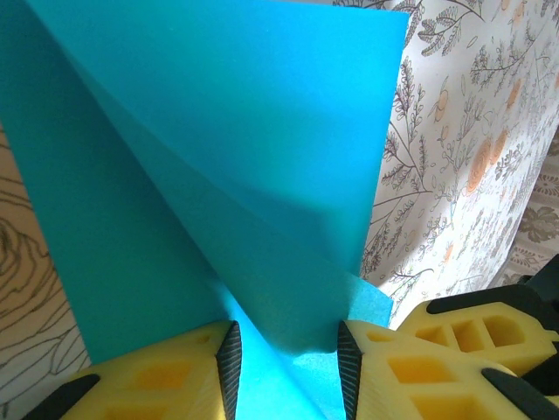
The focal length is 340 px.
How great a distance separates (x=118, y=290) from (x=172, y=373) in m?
0.021

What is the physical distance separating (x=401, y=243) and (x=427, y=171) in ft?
0.123

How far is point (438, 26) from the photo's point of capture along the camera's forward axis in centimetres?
12.3

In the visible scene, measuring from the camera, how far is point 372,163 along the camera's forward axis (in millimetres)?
118

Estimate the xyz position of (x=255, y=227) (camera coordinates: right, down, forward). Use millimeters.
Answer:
(-6, 4, 82)

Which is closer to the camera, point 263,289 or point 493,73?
point 263,289

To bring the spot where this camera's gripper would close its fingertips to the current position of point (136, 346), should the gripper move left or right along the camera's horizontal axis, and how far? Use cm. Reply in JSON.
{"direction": "left", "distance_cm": 3.3}

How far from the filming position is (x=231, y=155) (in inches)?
2.93

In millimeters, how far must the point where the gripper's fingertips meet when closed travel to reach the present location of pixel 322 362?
20

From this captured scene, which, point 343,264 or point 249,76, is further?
point 343,264

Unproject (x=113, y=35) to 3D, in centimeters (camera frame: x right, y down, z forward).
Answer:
(-2.6, -2.7, 5.2)

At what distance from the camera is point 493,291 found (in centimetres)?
12.6

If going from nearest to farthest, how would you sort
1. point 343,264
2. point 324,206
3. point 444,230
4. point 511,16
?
point 324,206 < point 343,264 < point 511,16 < point 444,230

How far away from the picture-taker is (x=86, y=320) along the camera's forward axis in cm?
6.3

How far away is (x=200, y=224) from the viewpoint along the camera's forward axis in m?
0.073

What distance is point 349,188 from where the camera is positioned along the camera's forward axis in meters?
0.113

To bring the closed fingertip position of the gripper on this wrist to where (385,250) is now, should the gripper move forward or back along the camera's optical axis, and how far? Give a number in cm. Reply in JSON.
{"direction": "forward", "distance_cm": 6.6}

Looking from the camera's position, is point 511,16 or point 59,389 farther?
point 511,16

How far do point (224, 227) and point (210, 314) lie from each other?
2.4 centimetres

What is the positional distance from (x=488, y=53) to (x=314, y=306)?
0.163m

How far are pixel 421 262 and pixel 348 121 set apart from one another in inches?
5.50

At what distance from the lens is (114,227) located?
61 mm

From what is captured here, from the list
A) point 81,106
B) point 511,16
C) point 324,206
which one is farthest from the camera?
point 511,16

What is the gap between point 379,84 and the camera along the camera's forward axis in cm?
10.4

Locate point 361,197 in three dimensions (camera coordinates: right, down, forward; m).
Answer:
(0.028, -0.005, 0.121)

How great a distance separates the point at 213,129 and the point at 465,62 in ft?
0.449

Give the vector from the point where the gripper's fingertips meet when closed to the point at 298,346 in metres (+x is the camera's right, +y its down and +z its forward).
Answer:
(0.003, 0.005, 0.005)
